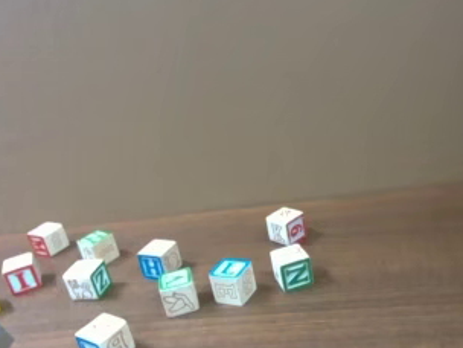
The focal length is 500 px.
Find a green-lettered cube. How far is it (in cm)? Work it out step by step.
Position in the image: (291, 260)
Opposite edges: (287, 246), (297, 289)
Apparent size = sqrt((297 - 287)^2 + (289 - 246)^2) = 44 px
True size ≈ 4.1 cm
Depth = focal length * true size / apparent size = 500 * 4.1 / 44 = 46.6 cm
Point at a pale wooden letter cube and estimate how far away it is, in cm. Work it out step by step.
Position in the image: (175, 284)
Opposite edges: (173, 272), (183, 313)
Apparent size = sqrt((183 - 173)^2 + (313 - 272)^2) = 42 px
True size ≈ 3.9 cm
Depth = focal length * true size / apparent size = 500 * 3.9 / 42 = 46.4 cm
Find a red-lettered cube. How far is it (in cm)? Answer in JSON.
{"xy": [20, 269], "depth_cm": 51.8}
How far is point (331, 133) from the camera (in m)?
0.603
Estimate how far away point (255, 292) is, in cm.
46.2
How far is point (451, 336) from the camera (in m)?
0.369
